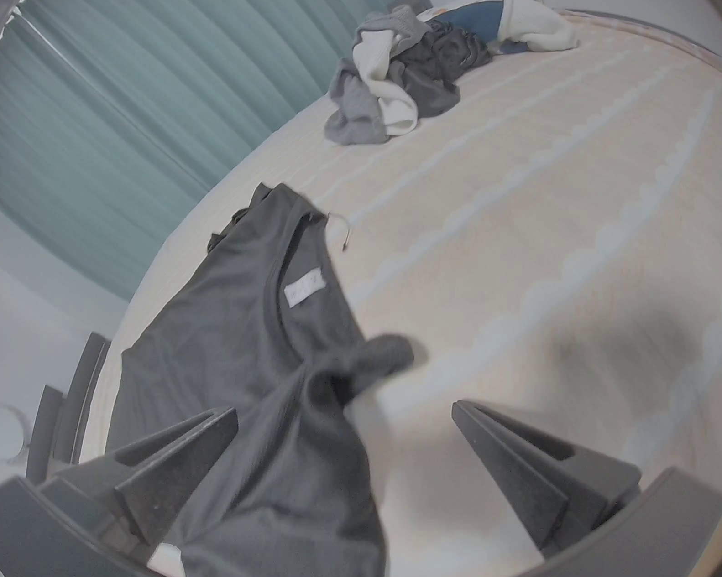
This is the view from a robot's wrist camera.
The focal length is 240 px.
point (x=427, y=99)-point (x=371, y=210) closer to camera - point (x=371, y=210)
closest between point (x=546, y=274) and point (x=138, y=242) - point (x=546, y=274)
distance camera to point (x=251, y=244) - 28 cm
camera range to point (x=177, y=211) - 138 cm
